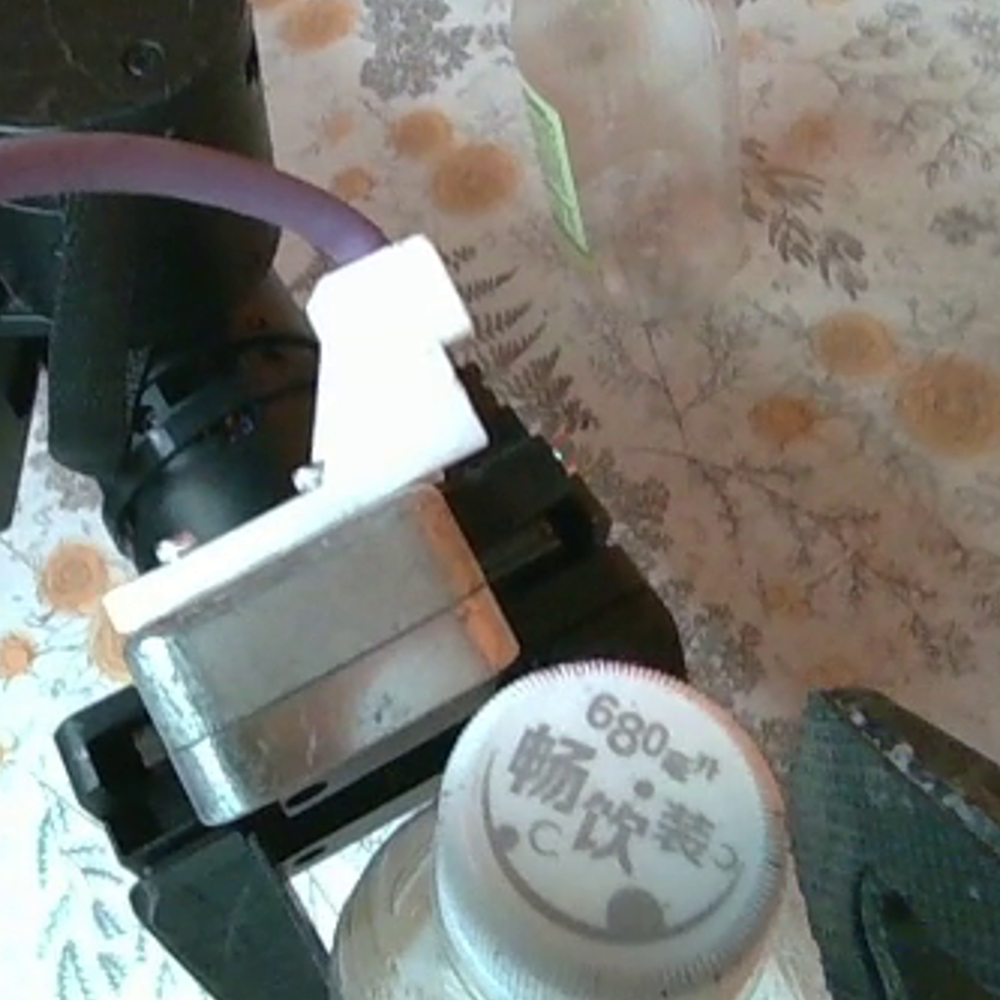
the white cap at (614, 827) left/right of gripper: right
